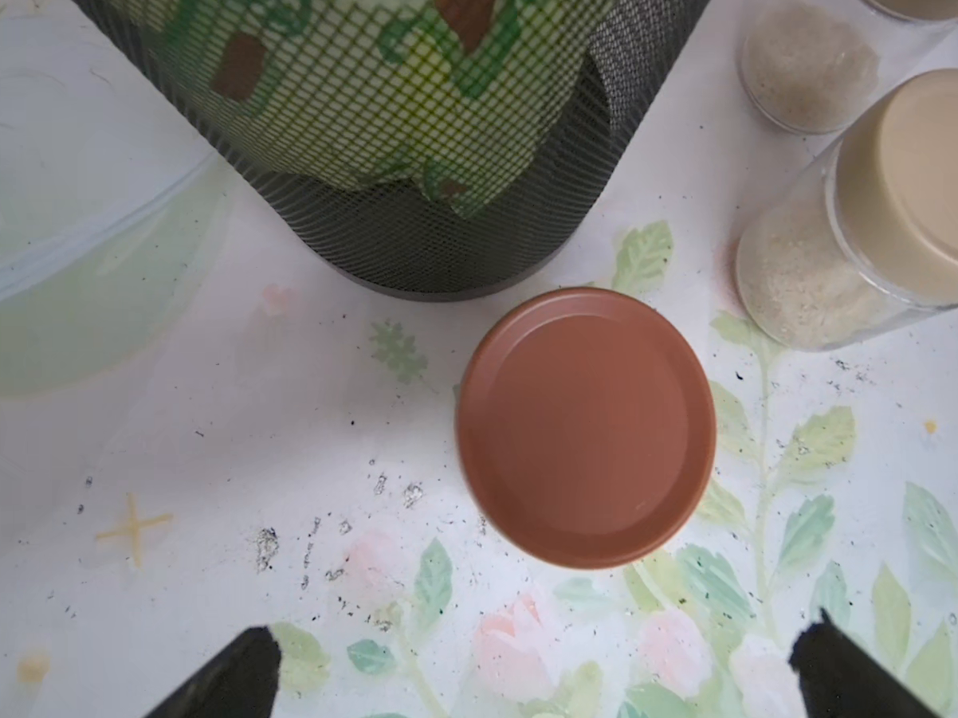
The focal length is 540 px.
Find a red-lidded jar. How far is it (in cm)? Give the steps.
Pixel: (584, 426)
Opposite edges: (455, 428), (716, 428)
Size in pixels = 716 - 455 = 261 px
Real size ≈ 7.9 cm
Depth = focal length · real size / size in pixels = 540 · 7.9 / 261 = 16.3 cm
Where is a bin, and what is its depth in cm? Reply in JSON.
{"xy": [458, 248], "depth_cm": 21.6}
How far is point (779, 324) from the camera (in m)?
0.28
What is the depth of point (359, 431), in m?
0.27
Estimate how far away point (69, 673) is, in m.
0.23
